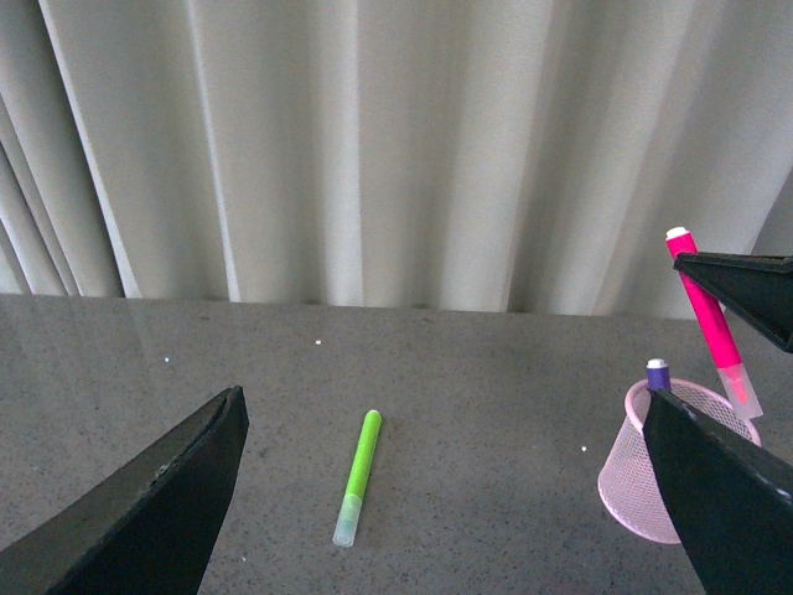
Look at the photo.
Question: Can you tell me the distance from the gripper's fingers to the pink pen?
(A) 25.0 cm (B) 44.4 cm (C) 14.1 cm (D) 7.9 cm
Answer: A

